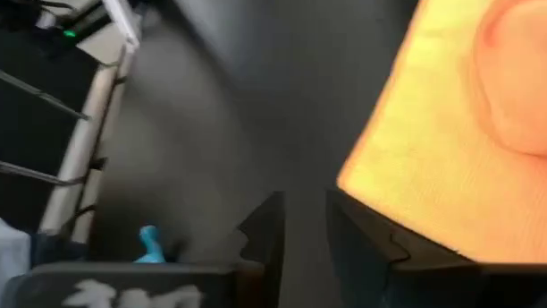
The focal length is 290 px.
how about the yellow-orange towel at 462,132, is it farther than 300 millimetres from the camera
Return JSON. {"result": false}
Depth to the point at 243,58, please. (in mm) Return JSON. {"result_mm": 275}
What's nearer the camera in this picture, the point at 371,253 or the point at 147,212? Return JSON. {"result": "point at 371,253"}
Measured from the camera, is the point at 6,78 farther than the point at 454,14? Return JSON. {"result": true}
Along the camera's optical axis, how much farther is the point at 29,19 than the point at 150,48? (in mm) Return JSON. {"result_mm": 121}
